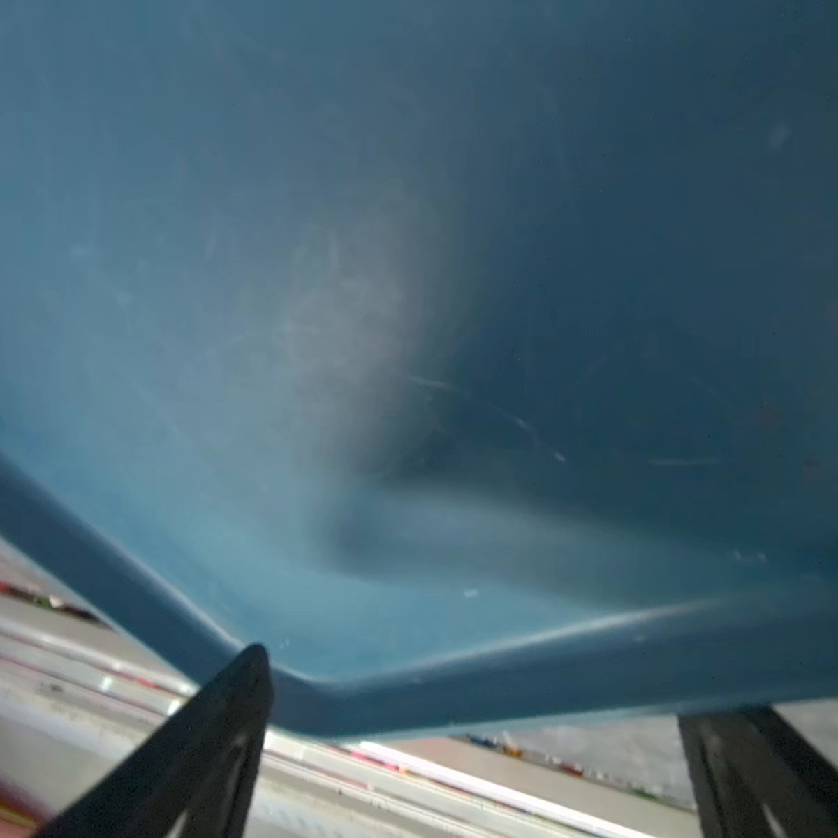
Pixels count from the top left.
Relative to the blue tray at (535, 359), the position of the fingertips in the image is lower.
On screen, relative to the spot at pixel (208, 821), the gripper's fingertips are higher.
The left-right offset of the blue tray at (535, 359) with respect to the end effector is 0.9 cm right.
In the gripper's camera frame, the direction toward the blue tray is up.
